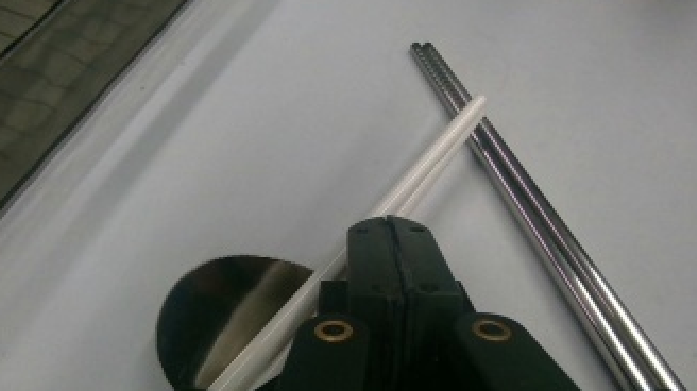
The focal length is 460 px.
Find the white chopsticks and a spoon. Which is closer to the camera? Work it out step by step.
White chopsticks: at (423, 162), depth ≈ 13.5 cm
Spoon: at (219, 298), depth ≈ 9.7 cm
Compare the depths: 9.7 < 13.5
Closer to the camera: spoon
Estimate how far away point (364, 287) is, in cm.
7.7
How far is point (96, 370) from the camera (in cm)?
11.2
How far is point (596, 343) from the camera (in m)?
0.110
